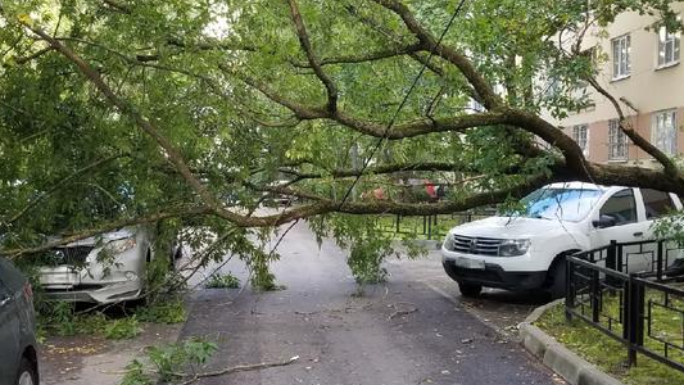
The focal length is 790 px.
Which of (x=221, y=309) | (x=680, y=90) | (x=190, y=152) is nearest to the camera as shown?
(x=190, y=152)

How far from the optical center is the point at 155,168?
8242mm

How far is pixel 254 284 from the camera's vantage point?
11.3 meters

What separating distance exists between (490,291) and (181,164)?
6.44 m

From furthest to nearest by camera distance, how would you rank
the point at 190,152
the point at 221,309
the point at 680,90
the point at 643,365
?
the point at 680,90
the point at 221,309
the point at 190,152
the point at 643,365

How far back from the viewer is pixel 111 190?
8382 mm

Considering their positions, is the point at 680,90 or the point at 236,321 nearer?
the point at 236,321

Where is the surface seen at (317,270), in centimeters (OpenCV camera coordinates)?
(-46, 146, 1481)

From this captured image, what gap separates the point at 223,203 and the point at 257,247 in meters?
1.82

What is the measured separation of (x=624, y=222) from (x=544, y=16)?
3.24m

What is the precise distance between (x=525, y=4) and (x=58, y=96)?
6.42 meters

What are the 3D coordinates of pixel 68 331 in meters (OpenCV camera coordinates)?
(-3.07, 1.57, 8.78)

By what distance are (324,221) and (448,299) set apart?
2227 mm

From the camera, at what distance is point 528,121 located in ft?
24.7

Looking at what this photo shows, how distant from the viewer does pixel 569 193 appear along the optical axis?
12.1 m

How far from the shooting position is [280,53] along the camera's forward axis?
7223 millimetres

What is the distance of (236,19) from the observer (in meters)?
7.81

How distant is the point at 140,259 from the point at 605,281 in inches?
211

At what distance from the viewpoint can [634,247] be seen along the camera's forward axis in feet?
37.7

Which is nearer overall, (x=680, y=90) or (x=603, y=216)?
(x=603, y=216)

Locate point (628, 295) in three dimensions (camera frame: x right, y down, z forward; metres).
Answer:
(2.46, 0.89, 6.84)

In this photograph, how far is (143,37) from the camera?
296 inches

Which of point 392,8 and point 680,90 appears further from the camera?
point 680,90
